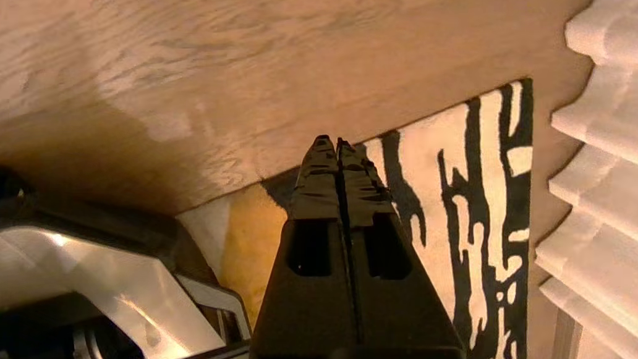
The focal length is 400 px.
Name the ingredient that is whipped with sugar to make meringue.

Egg whites

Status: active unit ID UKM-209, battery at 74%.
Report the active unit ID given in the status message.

The active unit ID is UKM-209.

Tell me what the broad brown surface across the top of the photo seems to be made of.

It seems to be made of wood.

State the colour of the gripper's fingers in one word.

Black

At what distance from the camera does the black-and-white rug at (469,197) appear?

about 88.5 centimetres

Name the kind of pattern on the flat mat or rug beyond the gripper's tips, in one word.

Stripes

